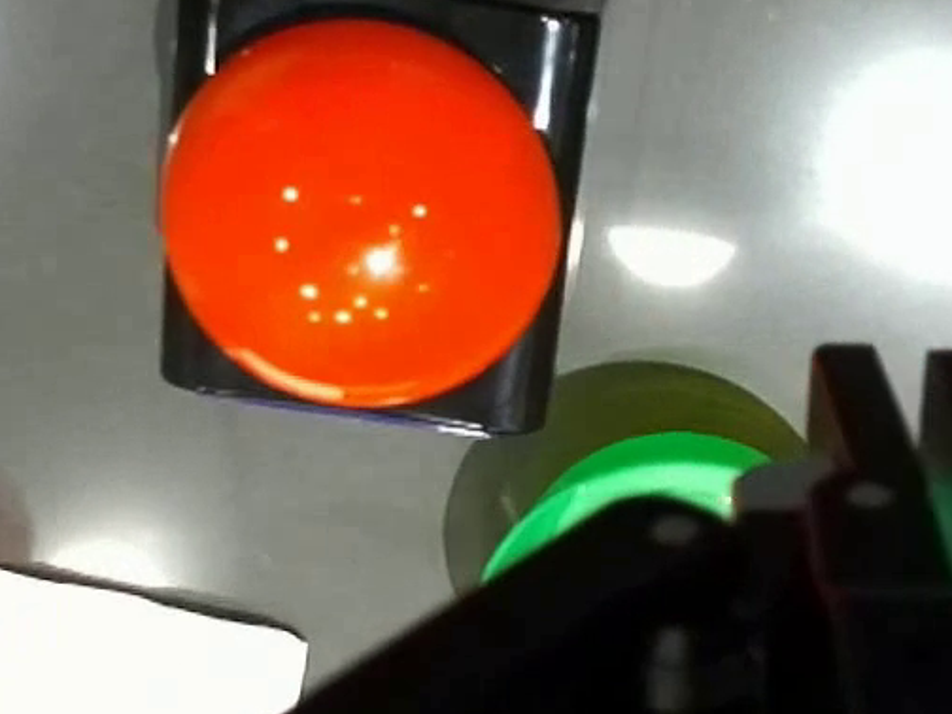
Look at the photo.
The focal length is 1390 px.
If a pan meant to centre the white napkin at [110, 684] went the wrong way, which edge of the view would the white napkin at [110, 684] drift toward, right or left? Answer: Left
Drag the white napkin at [110, 684] horizontally toward the nearest side edge of the frame. Which of its sides is at the back, right or left? Answer: Right
